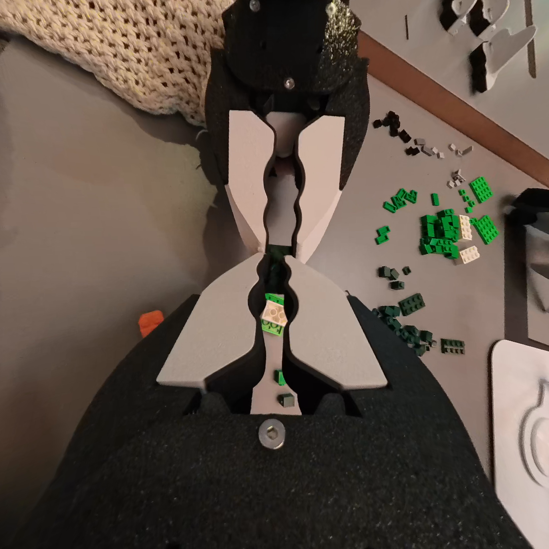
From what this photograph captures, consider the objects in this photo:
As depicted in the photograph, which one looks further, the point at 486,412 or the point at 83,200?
the point at 486,412

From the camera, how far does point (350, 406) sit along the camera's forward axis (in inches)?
2.36

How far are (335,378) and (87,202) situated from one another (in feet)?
0.692

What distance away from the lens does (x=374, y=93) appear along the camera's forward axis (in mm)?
295

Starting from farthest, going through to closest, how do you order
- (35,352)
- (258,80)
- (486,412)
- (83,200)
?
1. (486,412)
2. (83,200)
3. (35,352)
4. (258,80)

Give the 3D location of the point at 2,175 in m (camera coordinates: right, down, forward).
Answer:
(-0.191, -0.070, 0.161)

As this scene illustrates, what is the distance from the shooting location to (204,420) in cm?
5.1

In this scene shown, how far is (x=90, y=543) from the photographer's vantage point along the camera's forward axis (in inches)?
1.43

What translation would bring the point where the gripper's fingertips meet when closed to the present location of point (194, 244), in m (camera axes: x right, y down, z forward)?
(-0.068, -0.016, 0.052)

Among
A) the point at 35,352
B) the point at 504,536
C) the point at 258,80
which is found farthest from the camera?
the point at 35,352

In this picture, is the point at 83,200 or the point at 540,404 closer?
the point at 83,200

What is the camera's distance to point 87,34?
163mm

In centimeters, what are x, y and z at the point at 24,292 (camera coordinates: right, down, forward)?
(-16.8, 1.2, 15.5)

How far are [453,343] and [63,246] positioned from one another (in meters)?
0.379

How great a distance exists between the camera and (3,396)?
14.3cm

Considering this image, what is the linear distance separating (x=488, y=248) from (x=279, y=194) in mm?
304

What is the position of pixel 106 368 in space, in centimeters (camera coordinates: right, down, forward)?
(-11.8, 6.6, 16.2)

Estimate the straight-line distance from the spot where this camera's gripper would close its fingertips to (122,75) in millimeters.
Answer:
185

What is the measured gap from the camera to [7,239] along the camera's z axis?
156 millimetres

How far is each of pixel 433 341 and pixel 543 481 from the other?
20.6cm

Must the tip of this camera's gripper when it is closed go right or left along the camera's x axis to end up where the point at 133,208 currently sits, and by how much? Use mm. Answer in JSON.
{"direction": "left", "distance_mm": 113}

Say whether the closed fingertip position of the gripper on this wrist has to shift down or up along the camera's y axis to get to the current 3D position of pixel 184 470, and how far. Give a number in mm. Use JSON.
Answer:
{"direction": "down", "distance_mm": 47}

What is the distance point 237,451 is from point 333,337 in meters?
0.043

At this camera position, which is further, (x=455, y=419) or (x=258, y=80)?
(x=258, y=80)

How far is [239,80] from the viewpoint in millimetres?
126

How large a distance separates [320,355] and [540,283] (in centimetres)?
46.2

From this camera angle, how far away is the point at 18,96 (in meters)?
0.172
